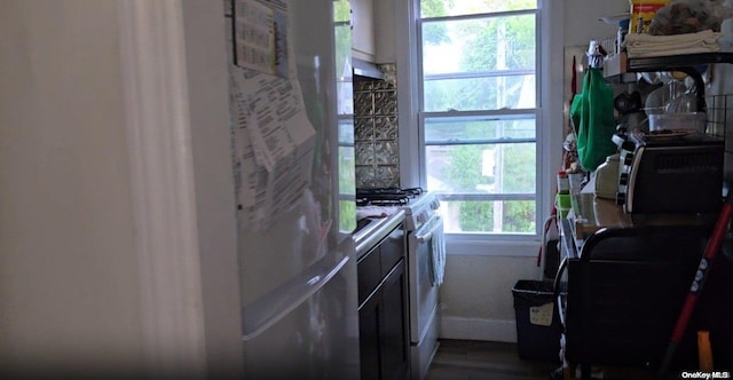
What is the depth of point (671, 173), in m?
1.62
